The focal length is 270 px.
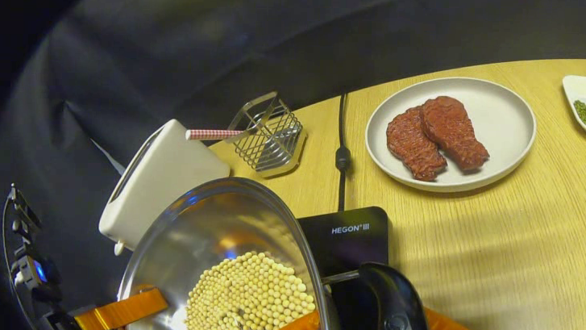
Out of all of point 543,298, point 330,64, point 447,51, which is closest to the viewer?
point 543,298

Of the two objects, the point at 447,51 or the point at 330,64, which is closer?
the point at 447,51

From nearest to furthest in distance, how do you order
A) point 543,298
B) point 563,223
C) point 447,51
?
point 543,298
point 563,223
point 447,51

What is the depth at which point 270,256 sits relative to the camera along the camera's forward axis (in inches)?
8.22

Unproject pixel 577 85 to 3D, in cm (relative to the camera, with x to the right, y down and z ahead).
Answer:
(37.6, -16.2, 18.1)

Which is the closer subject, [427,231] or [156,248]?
[427,231]

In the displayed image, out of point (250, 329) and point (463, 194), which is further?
point (463, 194)

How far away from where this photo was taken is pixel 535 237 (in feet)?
0.445

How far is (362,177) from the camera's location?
30.0 centimetres

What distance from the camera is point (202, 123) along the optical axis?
627 mm

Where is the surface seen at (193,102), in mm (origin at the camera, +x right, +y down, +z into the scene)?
(-256, -176, 596)

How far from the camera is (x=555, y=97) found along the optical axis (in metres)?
0.211

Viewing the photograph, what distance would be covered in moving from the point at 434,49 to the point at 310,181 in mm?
338

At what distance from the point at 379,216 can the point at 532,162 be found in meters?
0.185

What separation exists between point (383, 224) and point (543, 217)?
6.01 inches

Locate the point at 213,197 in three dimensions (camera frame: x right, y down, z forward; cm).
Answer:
(-7.2, 2.9, 22.2)

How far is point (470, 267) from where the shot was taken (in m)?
0.159

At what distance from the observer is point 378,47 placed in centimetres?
40.2

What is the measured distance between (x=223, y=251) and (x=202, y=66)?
0.466m

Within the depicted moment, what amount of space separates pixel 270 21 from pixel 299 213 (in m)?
0.386

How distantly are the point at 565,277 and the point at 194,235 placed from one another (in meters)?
0.345

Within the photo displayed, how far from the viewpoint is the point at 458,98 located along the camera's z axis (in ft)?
0.971

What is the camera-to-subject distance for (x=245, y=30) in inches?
17.15
